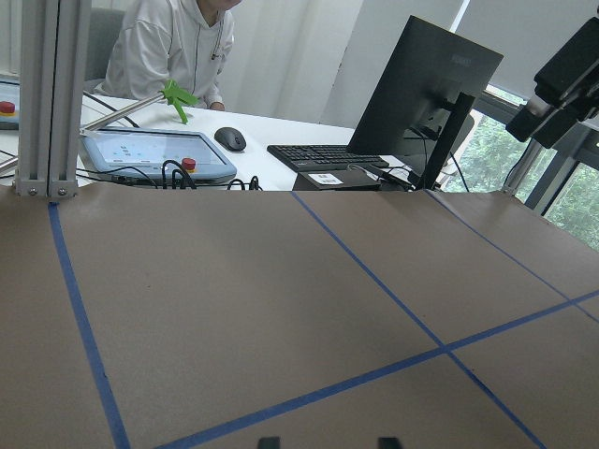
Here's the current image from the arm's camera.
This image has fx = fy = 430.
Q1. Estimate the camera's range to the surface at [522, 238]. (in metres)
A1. Measured from the camera, the surface at [522, 238] is 1.011 metres away.

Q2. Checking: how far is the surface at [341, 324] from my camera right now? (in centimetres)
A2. The distance between the lens and the surface at [341, 324] is 53.3 centimetres.

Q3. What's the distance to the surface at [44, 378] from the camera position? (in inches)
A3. The surface at [44, 378] sits 13.9 inches from the camera.

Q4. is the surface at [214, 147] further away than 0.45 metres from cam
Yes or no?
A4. yes

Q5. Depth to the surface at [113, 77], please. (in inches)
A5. The depth of the surface at [113, 77] is 61.2 inches.

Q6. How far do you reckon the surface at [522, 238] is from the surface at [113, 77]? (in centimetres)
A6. The distance from the surface at [522, 238] to the surface at [113, 77] is 141.9 centimetres.

